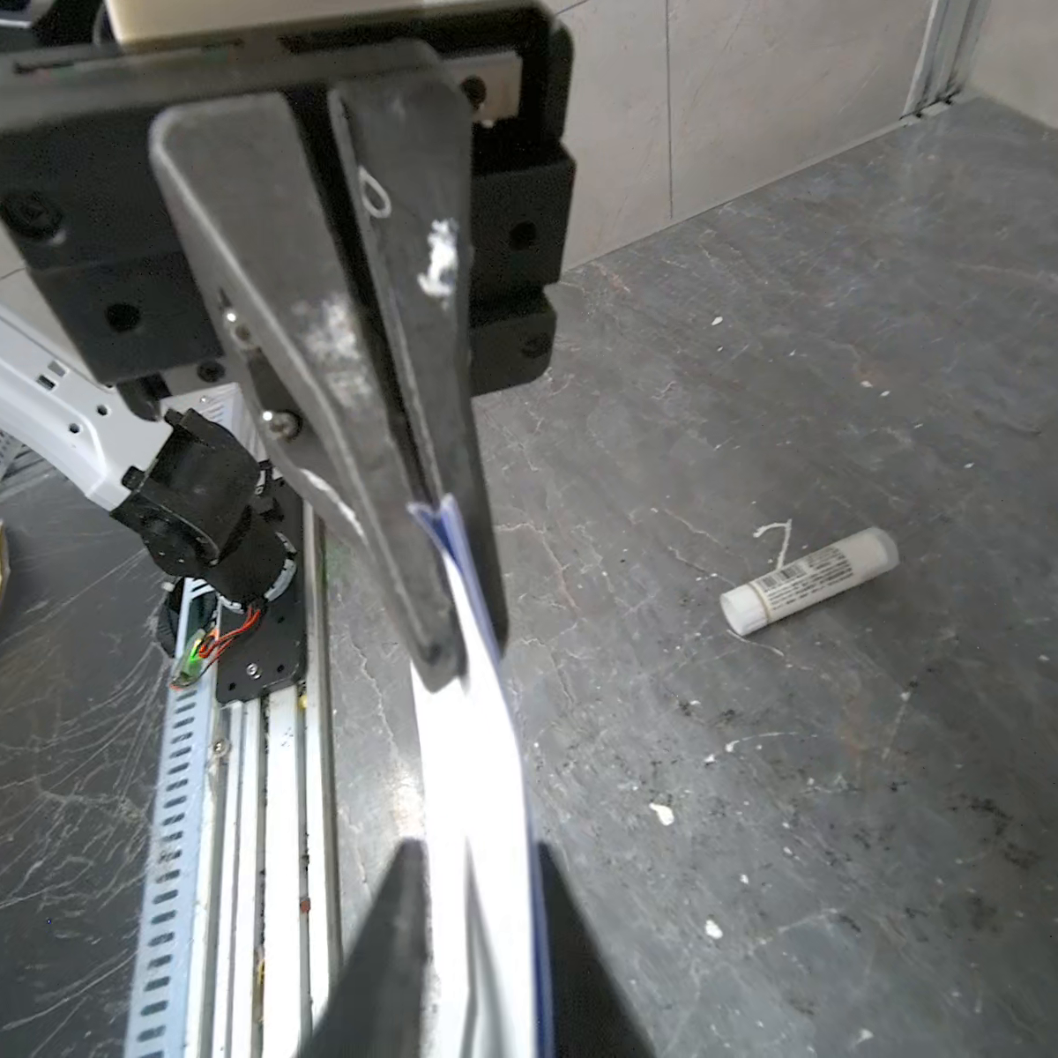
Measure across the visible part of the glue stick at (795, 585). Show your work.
True size ~ 10.2 cm
Opposite edges: (726, 617), (893, 542)
Size in the image = sqrt((893 - 726)**2 + (617 - 542)**2) = 183 px
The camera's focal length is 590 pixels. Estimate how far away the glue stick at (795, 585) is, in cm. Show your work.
Distance = focal length * true size / size in the image = 590 * 10.2 / 183 = 32.9 cm
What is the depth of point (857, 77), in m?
0.62
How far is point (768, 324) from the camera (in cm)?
49.1
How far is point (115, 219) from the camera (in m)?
0.09
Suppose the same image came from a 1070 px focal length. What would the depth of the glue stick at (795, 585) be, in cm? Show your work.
Distance = focal length * true size / size in the image = 1070 * 10.2 / 183 = 59.6 cm
